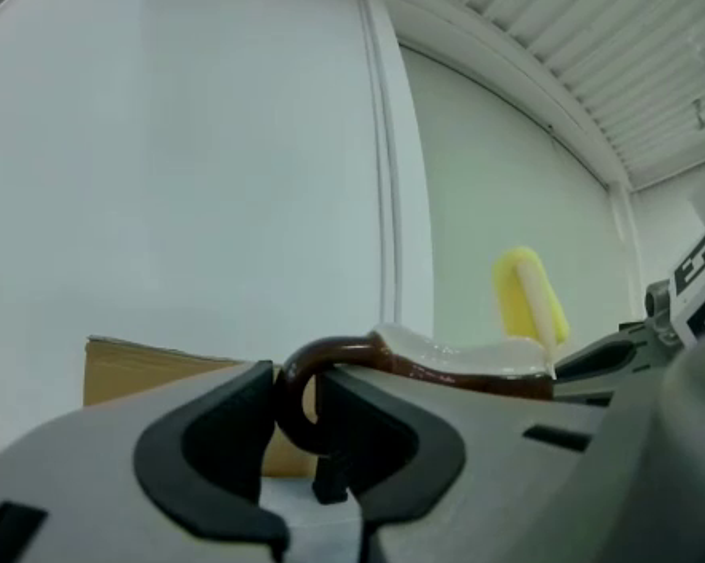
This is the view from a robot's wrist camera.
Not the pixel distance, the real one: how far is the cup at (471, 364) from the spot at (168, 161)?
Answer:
575 mm
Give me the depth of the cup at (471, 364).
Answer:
110 mm
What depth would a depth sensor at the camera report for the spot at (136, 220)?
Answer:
328 mm
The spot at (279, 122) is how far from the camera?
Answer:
487 mm
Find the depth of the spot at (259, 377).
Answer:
95 mm
